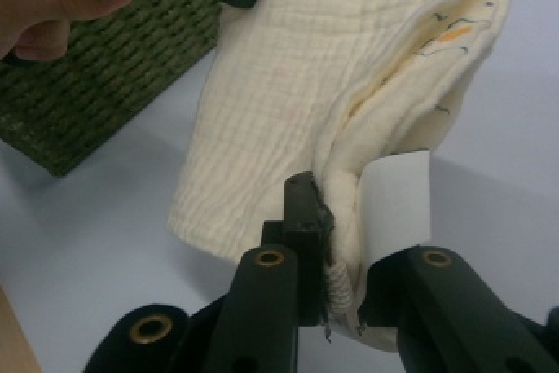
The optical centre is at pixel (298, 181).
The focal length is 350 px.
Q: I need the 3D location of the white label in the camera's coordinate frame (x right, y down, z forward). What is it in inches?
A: (0.9, 0.2, 3.1)
